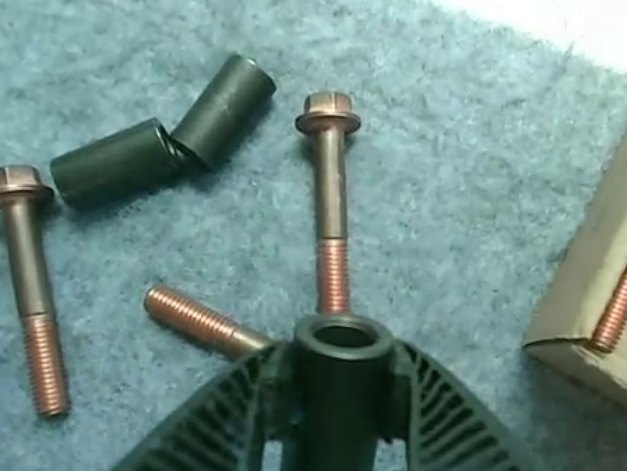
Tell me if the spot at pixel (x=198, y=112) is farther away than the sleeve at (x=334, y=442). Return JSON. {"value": true}
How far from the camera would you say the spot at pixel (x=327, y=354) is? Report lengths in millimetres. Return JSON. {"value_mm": 113}
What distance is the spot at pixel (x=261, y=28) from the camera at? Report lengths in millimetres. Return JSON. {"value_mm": 215}
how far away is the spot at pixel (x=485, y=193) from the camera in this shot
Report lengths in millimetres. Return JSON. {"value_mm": 197}
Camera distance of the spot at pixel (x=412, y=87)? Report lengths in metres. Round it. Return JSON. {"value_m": 0.21}
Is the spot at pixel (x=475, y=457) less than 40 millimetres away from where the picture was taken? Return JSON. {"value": false}
